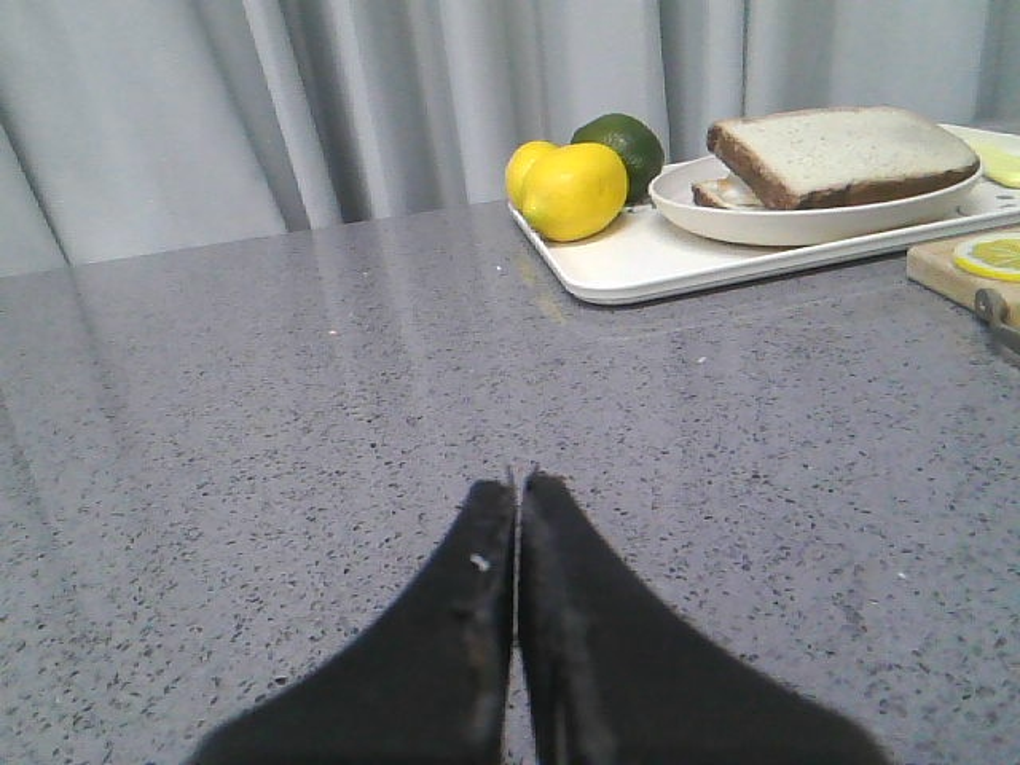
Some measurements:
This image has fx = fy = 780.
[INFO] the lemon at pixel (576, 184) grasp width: 7 cm
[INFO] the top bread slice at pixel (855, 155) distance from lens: 46 cm
